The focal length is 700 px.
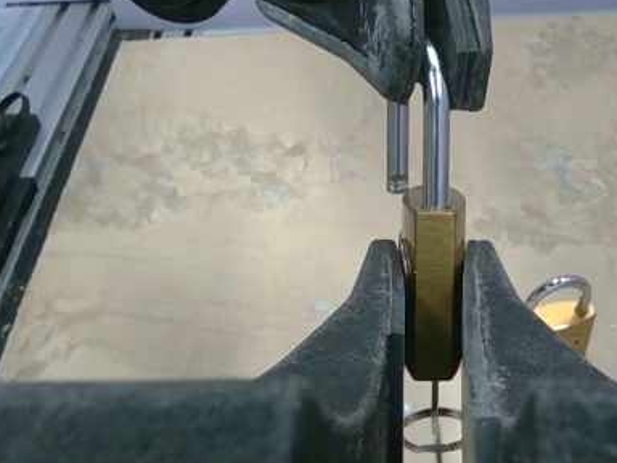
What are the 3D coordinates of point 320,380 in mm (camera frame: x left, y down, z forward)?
(-2, 16, 79)

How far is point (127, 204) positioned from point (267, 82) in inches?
6.64

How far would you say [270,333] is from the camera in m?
0.427

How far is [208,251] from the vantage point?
0.481 meters

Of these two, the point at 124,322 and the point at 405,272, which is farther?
the point at 124,322

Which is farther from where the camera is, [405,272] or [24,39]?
[24,39]

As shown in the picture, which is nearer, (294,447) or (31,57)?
(294,447)

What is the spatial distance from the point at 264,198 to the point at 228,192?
0.027 meters

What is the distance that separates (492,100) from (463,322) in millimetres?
500

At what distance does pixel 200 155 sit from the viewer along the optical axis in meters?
0.553

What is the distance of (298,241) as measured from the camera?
1.564ft

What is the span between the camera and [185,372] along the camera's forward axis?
0.416 m

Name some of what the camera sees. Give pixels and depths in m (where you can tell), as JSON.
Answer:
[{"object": "small brass padlock", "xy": [431, 227], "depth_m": 0.119}, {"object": "thin wire ring", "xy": [431, 433]}]

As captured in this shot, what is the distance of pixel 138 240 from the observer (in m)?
0.495

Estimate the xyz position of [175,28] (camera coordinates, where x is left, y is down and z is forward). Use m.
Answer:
(0.130, -0.204, 0.722)

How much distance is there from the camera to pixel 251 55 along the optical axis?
64.8 cm

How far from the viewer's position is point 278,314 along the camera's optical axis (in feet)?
1.431

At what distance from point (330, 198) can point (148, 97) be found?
20.7 centimetres
